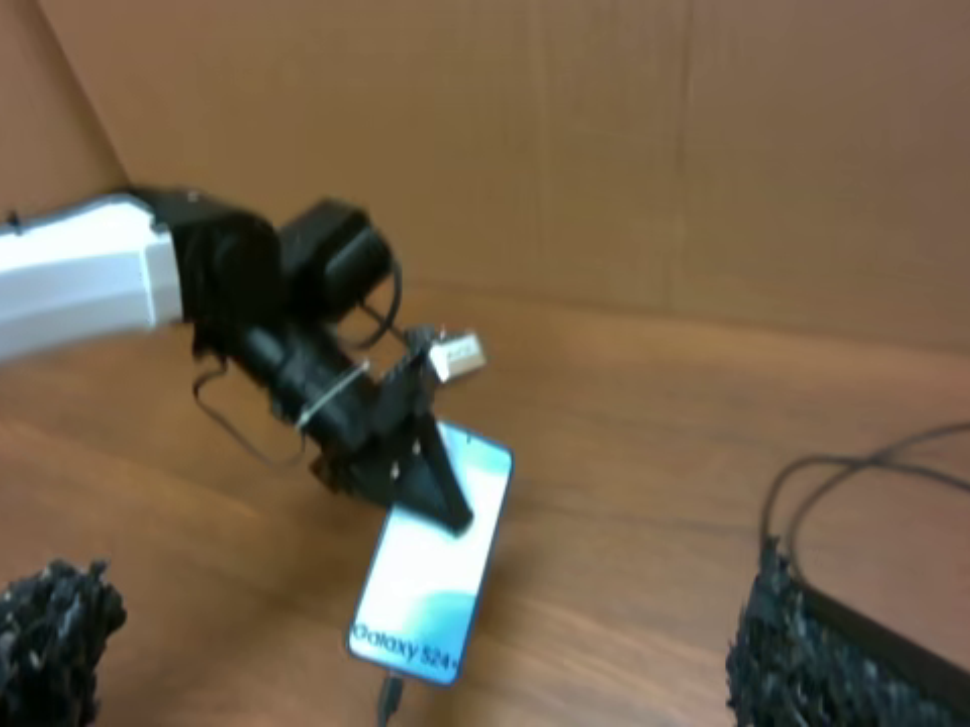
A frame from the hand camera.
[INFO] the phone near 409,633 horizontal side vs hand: left
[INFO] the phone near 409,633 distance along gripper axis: 22cm
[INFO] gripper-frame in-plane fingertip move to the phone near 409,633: left 1cm, down 25cm
